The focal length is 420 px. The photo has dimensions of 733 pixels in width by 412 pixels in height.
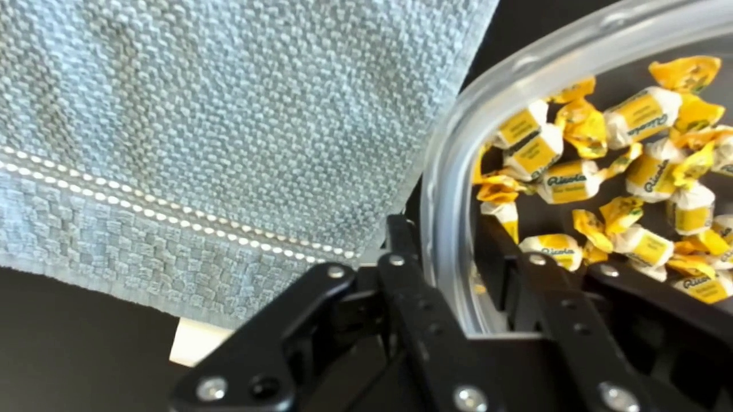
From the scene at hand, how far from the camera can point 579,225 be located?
186 millimetres

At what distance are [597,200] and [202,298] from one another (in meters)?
0.198

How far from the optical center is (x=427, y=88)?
17.0cm

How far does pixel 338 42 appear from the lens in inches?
6.45

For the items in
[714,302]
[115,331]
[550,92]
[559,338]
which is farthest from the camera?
[115,331]

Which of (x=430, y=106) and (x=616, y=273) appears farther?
(x=430, y=106)

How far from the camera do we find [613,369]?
7.5 centimetres

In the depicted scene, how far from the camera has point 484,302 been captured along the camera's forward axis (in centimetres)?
17.7

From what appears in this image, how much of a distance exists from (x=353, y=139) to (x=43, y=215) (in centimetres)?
15.3

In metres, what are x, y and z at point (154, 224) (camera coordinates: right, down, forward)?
(-0.103, 0.008, 0.202)

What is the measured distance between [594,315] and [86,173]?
0.678ft

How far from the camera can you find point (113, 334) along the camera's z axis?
24.1 cm

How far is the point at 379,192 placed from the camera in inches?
7.56

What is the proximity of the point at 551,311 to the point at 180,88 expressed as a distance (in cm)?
15.8

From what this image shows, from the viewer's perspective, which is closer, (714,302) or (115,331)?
(714,302)

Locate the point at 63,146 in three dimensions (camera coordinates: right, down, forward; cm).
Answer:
(-13.4, -2.7, 18.5)

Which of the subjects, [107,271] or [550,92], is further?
[107,271]

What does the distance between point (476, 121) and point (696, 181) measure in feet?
0.328

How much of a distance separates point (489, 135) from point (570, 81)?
0.031 metres

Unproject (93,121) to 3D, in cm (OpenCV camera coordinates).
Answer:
(-11.7, -3.6, 17.9)

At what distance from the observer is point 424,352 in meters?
0.081

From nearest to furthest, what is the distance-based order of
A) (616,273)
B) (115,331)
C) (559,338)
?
(559,338), (616,273), (115,331)

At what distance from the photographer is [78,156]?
0.186 m
